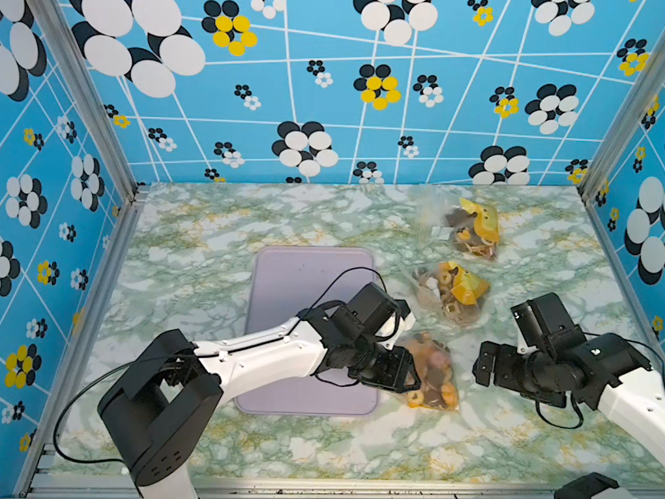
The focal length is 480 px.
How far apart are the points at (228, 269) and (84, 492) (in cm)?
48.2
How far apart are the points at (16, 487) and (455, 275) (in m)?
0.902
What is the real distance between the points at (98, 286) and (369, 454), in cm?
71.2
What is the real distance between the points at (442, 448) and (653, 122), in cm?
80.9
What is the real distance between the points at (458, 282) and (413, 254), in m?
0.152
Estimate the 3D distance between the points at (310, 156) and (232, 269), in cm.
34.3
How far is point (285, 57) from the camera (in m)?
0.997
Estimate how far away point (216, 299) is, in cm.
103.3
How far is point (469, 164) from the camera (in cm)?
121.9
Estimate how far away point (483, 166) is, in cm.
122.2
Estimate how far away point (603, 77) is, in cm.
102.7
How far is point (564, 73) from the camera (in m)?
1.014
